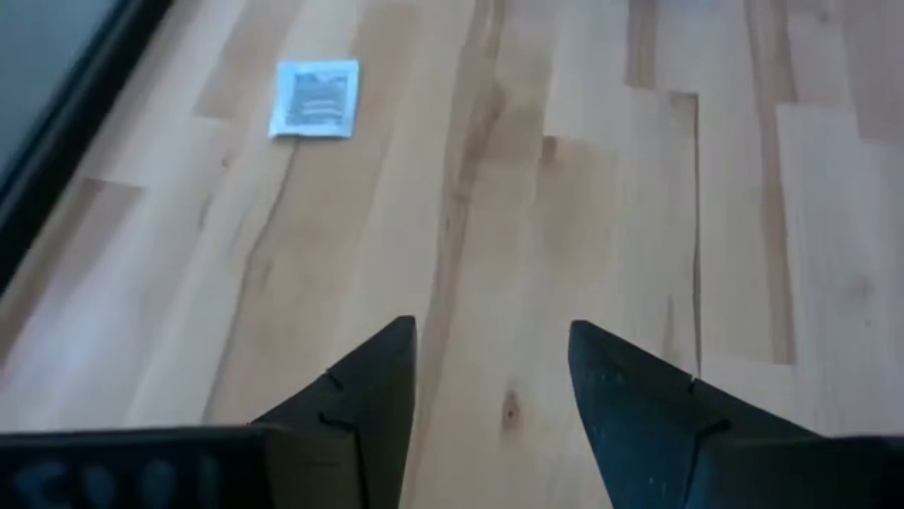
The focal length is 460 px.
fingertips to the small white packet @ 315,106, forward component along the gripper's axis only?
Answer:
The small white packet @ 315,106 is 19.7 cm ahead.
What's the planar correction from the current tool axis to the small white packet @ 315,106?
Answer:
It's 9.7 cm left and 4.7 cm up.
